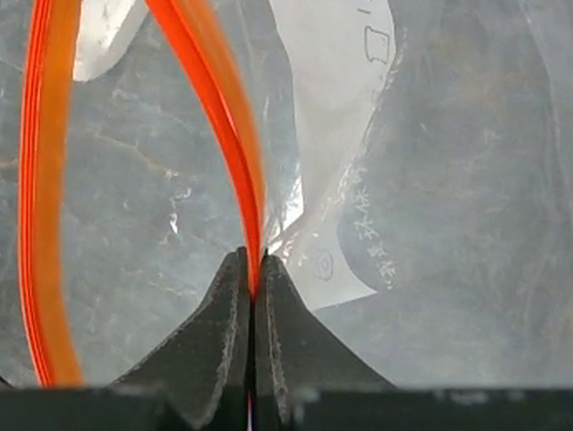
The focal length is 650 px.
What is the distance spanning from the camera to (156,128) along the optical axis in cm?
36.9

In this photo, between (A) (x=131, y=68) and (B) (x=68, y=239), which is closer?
(A) (x=131, y=68)

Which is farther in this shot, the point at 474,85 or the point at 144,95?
the point at 144,95

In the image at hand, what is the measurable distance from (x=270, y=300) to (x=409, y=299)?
22.7 cm

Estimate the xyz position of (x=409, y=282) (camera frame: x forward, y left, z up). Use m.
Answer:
(0.328, -0.061, -0.033)

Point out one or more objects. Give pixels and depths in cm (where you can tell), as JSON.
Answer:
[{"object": "orange zipper", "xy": [217, 95]}, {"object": "zip-top bag", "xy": [482, 111], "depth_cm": 30.9}]

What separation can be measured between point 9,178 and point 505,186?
29.9 cm

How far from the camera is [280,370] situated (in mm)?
84

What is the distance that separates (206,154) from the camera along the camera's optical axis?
1.181 ft

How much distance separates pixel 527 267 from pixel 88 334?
25.5 cm

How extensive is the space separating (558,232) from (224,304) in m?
0.235

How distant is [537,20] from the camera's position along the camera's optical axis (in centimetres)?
29.7

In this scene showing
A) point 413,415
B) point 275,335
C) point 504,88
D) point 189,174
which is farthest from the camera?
point 189,174

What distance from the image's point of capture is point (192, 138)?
1.188ft

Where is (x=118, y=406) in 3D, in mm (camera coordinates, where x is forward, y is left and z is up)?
(34, 9, -10)

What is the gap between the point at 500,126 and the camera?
0.307m

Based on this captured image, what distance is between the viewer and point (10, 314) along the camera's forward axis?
417mm

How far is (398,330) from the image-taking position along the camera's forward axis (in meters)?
0.332
